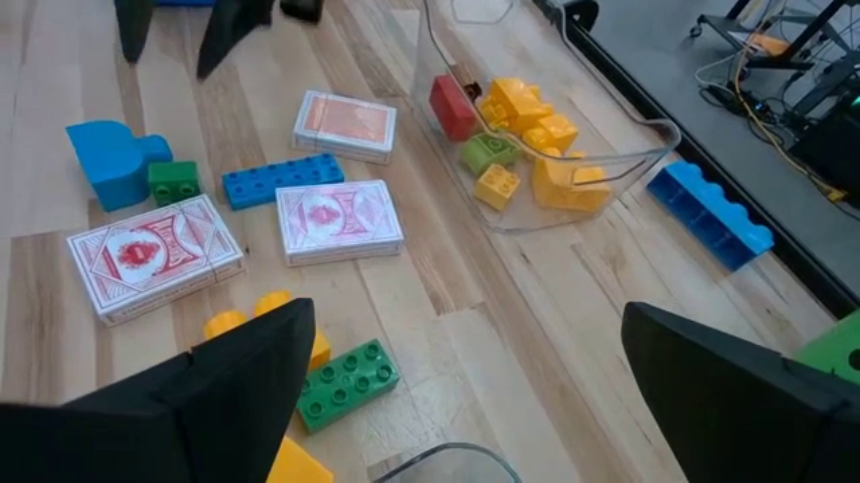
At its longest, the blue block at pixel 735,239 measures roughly twelve centimetres.
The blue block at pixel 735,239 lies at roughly forty-four centimetres from the camera.
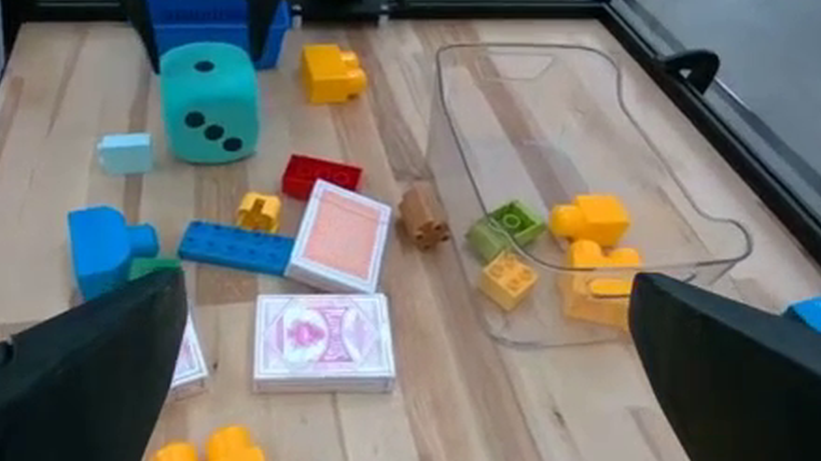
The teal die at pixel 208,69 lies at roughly fifty-two centimetres from the camera.
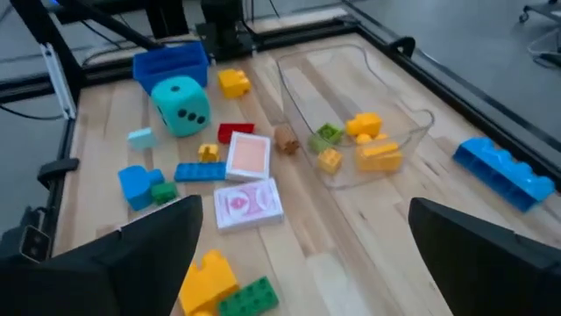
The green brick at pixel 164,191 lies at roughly forty-one centimetres from the camera.
